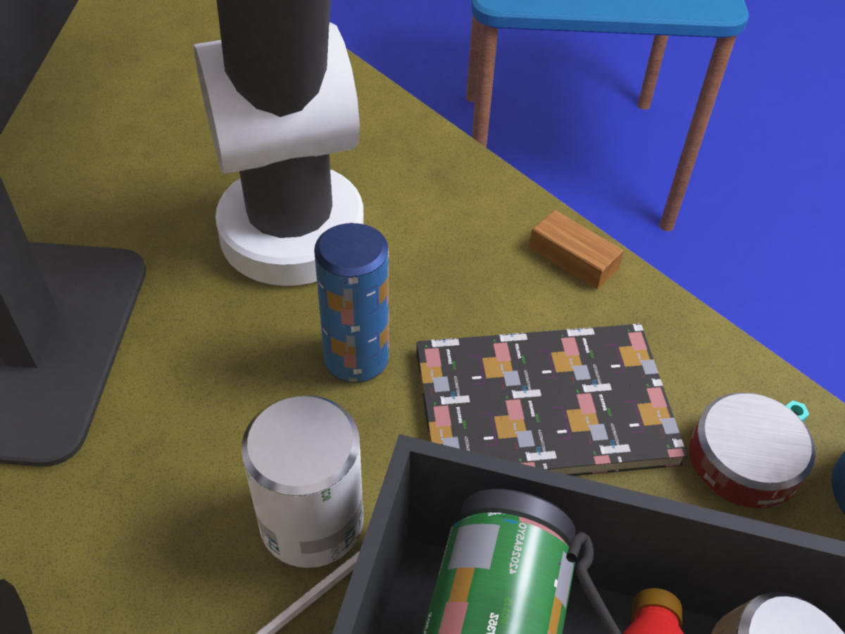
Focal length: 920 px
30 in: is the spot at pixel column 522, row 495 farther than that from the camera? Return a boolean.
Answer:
false
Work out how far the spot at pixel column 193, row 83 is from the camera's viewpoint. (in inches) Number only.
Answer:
39
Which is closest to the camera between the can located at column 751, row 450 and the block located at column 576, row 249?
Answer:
can
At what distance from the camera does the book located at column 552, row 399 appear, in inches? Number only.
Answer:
28
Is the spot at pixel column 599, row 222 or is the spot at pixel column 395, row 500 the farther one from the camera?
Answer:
spot at pixel column 599, row 222
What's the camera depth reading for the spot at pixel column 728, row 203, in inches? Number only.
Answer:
73
